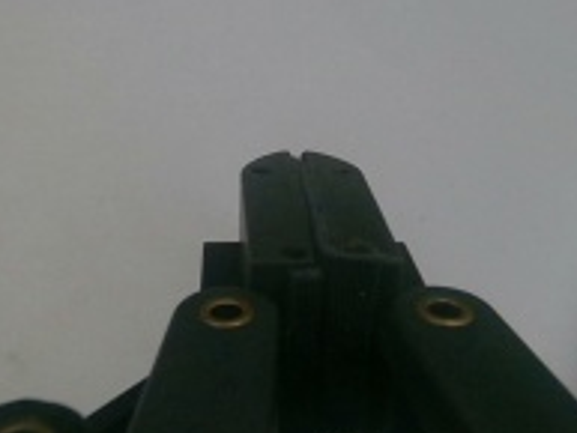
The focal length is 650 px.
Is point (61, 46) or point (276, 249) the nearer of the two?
point (276, 249)

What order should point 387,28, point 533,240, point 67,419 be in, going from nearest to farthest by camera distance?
point 67,419, point 533,240, point 387,28

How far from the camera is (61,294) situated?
0.225 metres

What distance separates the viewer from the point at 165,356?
0.214ft

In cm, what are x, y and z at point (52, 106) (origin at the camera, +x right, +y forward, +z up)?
(-10.3, 27.2, 4.8)

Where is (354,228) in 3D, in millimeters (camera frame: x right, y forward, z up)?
(8, 85, -1)

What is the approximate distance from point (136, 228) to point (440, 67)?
17.8 cm

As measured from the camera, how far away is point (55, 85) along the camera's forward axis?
278mm

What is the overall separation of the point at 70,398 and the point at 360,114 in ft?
0.574

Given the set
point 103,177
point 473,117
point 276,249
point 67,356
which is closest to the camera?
point 276,249

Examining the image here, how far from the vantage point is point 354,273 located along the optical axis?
3.07 inches

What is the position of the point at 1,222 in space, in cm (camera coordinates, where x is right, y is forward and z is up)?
(-10.8, 23.6, -0.2)

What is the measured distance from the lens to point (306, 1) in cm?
34.3

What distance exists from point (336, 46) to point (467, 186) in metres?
0.097

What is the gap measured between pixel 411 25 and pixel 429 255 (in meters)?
0.142

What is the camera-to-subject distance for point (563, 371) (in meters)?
0.247

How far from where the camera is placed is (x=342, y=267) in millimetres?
78

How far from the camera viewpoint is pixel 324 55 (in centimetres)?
32.1

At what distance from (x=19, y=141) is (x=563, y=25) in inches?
11.59

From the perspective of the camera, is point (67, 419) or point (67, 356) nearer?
point (67, 419)

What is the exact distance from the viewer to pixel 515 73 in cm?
33.7

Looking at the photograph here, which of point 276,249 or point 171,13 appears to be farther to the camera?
point 171,13

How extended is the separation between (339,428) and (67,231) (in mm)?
182
